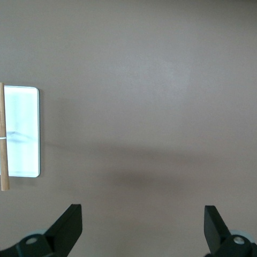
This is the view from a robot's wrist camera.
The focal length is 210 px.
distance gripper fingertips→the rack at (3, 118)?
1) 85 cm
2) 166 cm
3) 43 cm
3
